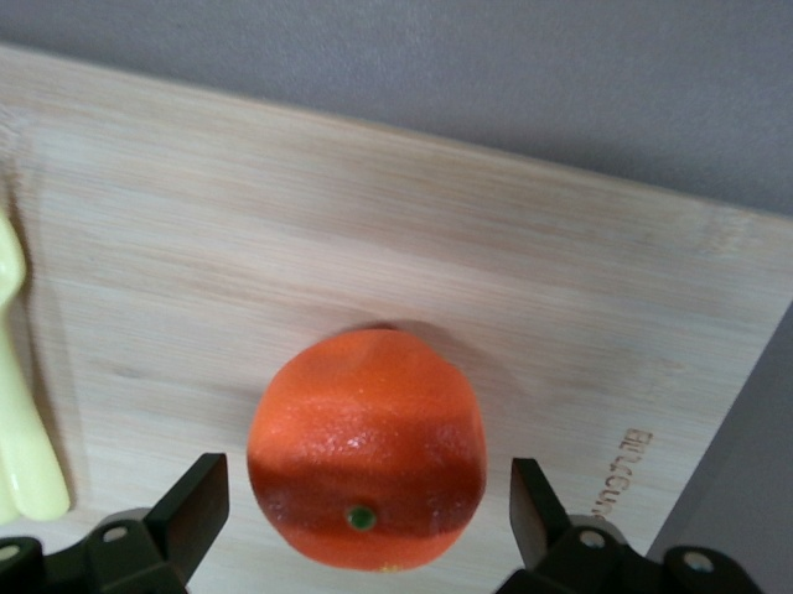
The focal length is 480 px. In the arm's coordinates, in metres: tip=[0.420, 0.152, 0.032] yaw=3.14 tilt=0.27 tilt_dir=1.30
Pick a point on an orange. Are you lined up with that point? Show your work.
Orange: at (367, 460)
Spot straight below the gripper: (370, 483)
Gap right in the image ≈ 0.004 m
Gap up in the image ≈ 0.032 m
Image right, in the arm's axes = (cos(yaw), sin(yaw)) = (cos(3.14), sin(3.14)) = (-1.000, 0.002)
Image up, in the arm's axes = (-sin(yaw), cos(yaw)) = (-0.002, -1.000)
Move = gap right × image right + gap up × image up = 0.004 × (-1.000, 0.002) + 0.032 × (-0.002, -1.000) = (-0.004, -0.032) m
New position = tip + move = (0.420, 0.152) + (-0.004, -0.032) = (0.416, 0.120) m
Length of the move = √((-0.004)² + (-0.032)²) = 0.032 m
Lined up (within 0.02 m)? 0.032 ≥ 0.02, so no
